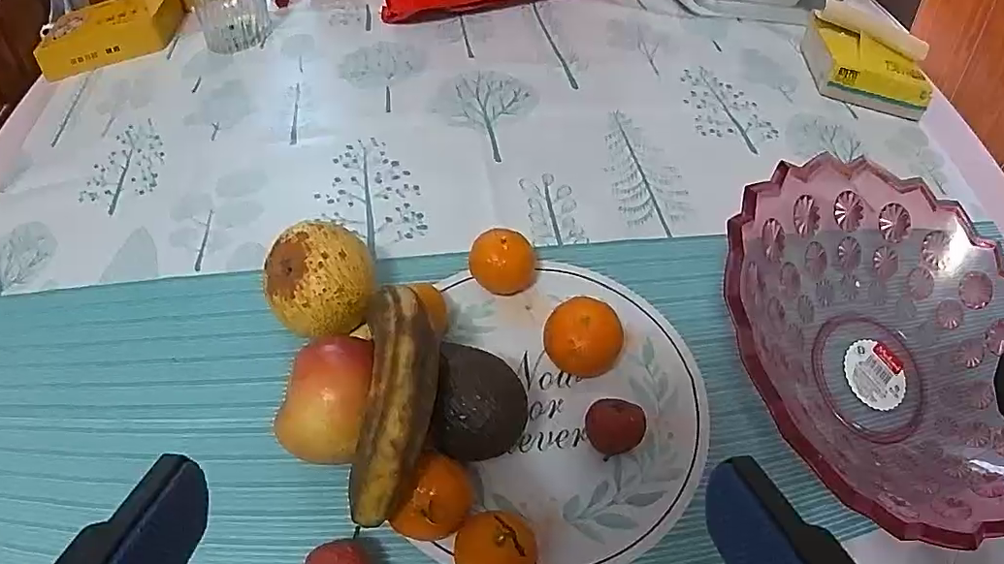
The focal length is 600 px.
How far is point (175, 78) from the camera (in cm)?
56.2
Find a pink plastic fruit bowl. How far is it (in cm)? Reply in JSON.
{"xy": [876, 315], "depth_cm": 34.7}
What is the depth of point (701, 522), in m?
0.285
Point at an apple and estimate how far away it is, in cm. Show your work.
Pixel: (320, 412)
Edge pixels: (309, 462), (337, 336)
Span in pixels = √((337 − 309)² + (462 − 336)²) = 129 px
True span ≈ 6.4 cm
Depth = focal length × true span ÷ span in pixels = 600 × 6.4 ÷ 129 = 29.8 cm
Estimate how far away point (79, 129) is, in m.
0.525
